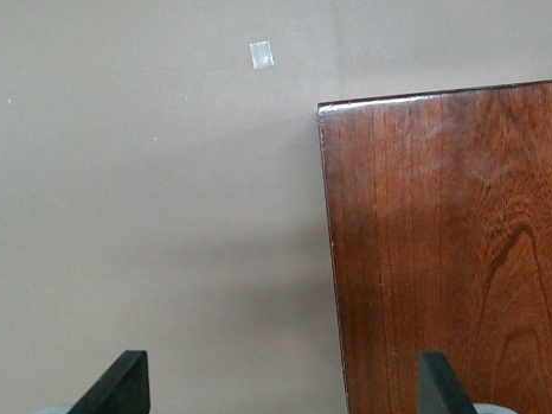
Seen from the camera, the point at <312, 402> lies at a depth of 24 inches.
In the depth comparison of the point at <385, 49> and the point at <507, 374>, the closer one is the point at <507, 374>.
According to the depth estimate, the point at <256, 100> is 22 inches from the camera.
